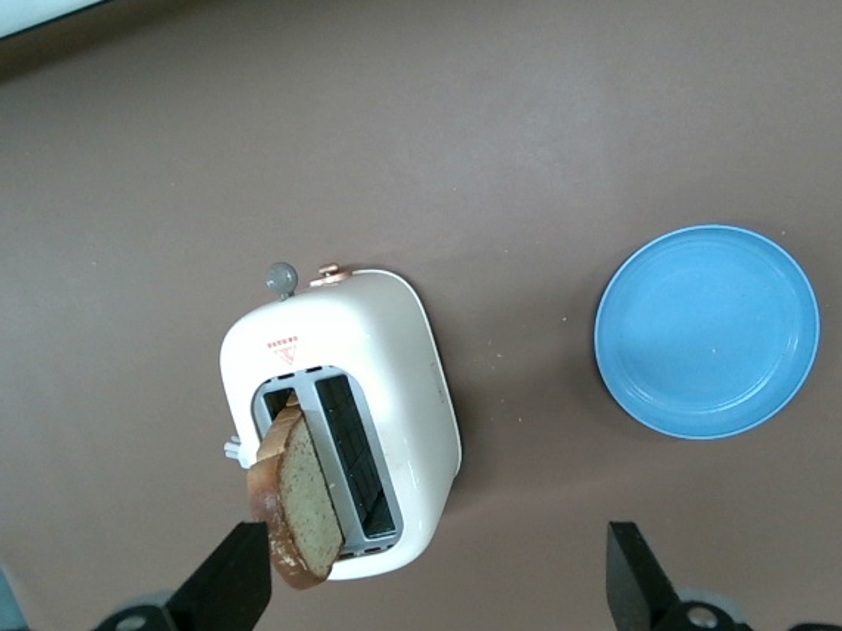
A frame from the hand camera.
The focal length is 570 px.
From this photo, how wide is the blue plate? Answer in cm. 20.0cm
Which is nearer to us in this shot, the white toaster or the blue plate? the white toaster
